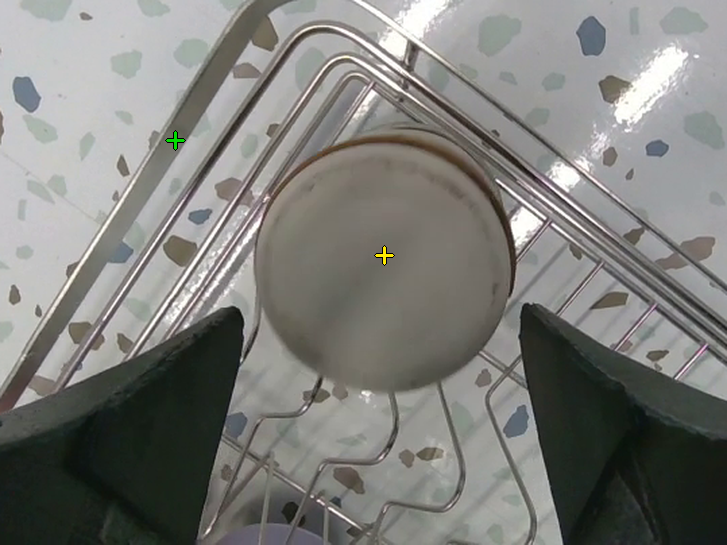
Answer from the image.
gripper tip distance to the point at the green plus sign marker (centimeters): 7.0
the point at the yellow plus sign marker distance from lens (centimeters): 12.9
